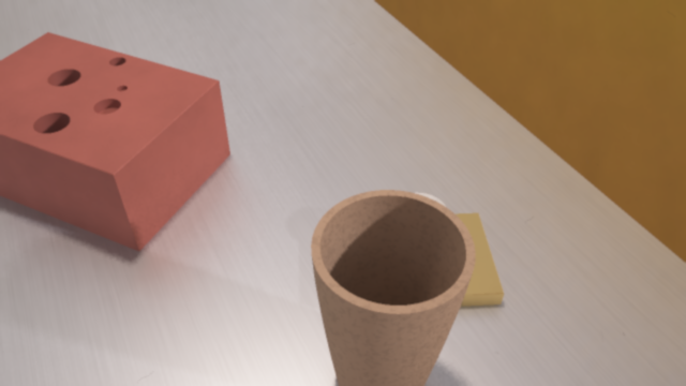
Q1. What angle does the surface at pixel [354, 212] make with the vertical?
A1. 3°

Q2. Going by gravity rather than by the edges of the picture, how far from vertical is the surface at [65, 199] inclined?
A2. 0°

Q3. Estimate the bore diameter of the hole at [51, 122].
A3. 0.8 in

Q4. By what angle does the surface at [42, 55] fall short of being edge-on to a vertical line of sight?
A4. 90°

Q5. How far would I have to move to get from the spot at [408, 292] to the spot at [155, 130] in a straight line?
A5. 7.0 in

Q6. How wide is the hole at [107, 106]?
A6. 0.7 in

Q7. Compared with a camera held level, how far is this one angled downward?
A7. 43°

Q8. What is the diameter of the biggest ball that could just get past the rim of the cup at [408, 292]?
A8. 2.3 in

